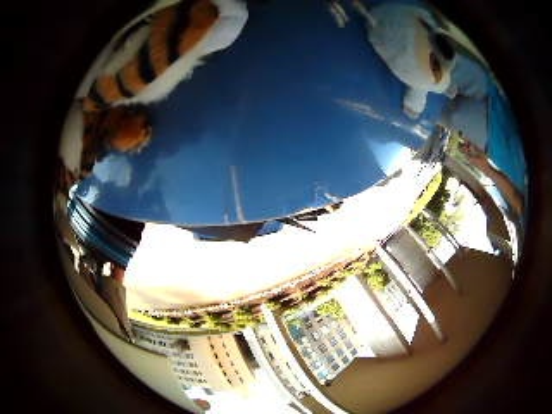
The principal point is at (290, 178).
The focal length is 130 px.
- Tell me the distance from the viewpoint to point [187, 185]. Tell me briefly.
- Around 3.2 inches.
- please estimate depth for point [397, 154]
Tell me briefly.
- 7.4 inches.
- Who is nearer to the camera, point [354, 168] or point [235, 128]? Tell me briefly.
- Closer: point [235, 128]
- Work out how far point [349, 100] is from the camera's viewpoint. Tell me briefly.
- Estimated at 3.7 inches.
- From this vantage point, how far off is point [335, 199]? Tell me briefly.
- Around 7.1 inches.
